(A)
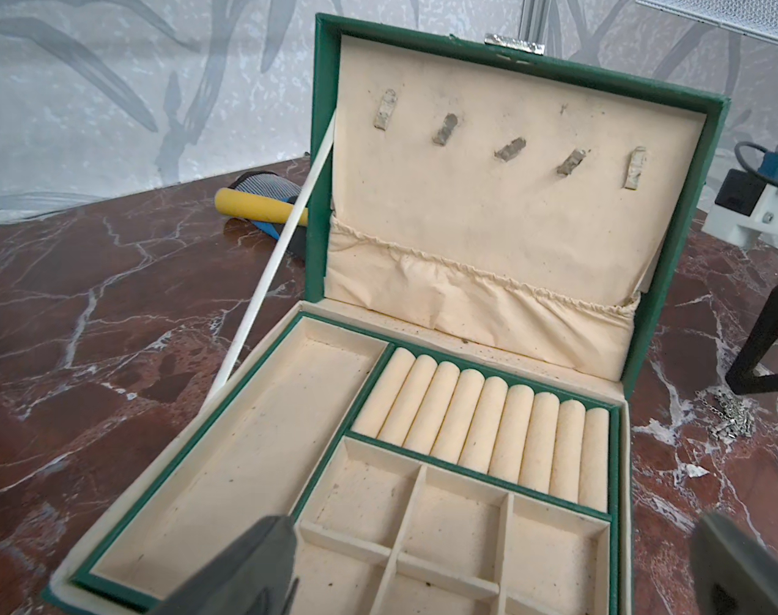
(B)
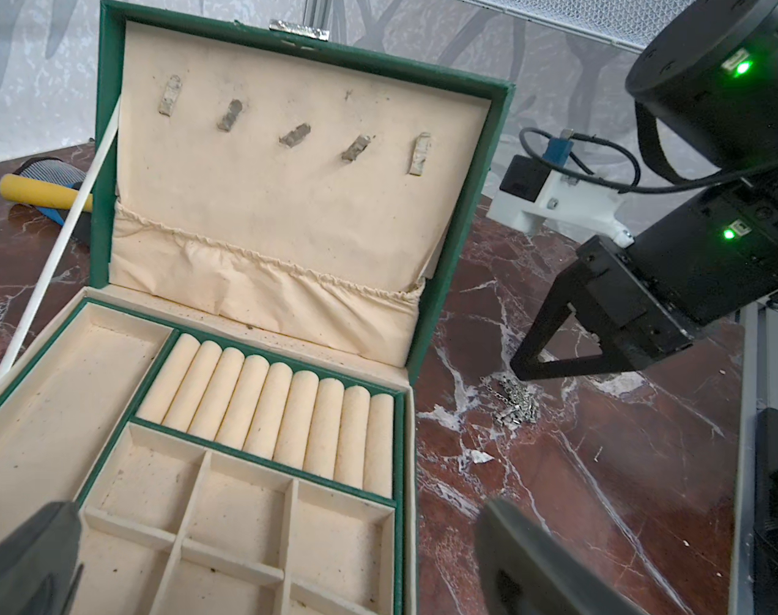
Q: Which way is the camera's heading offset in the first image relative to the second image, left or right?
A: Left
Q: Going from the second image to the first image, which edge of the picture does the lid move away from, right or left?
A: Left
